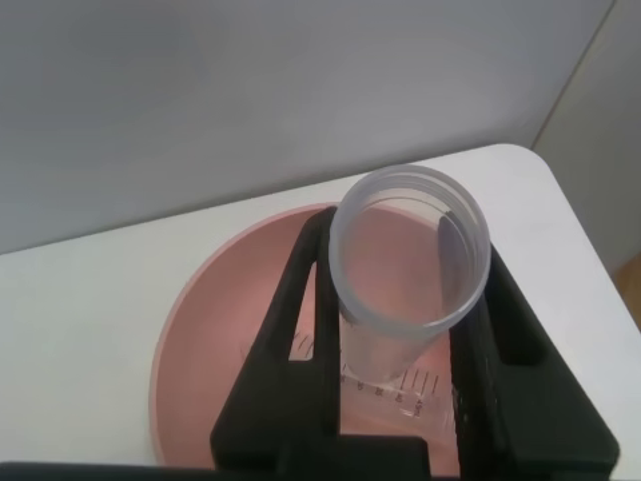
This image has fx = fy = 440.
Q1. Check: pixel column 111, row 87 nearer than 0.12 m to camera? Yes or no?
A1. No.

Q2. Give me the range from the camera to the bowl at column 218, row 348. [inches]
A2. 8.2

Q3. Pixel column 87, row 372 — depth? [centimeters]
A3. 25.1

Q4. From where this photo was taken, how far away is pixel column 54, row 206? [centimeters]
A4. 26.2

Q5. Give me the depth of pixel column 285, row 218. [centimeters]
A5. 20.2

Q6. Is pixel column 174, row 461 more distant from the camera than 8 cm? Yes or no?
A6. Yes.

